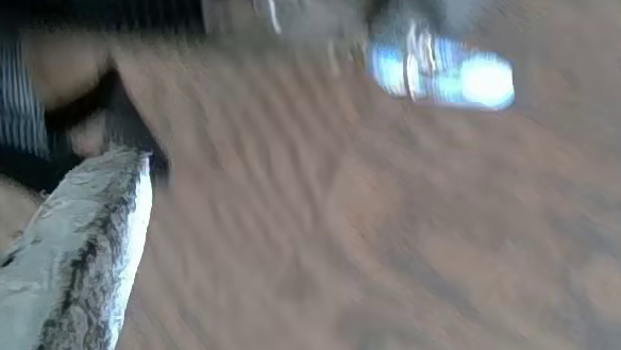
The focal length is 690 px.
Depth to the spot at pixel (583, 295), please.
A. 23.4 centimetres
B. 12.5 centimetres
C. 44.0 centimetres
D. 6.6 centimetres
A.
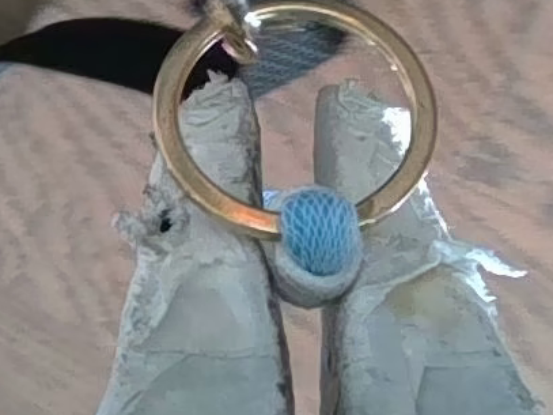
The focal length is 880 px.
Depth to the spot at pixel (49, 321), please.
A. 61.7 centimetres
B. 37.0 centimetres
B.
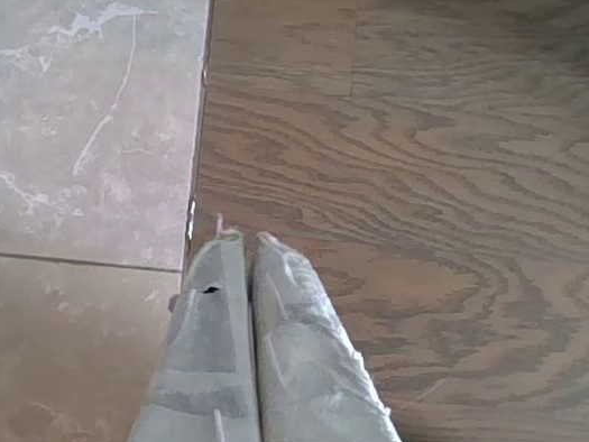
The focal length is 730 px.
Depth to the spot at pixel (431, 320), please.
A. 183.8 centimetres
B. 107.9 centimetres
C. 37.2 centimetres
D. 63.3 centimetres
D.
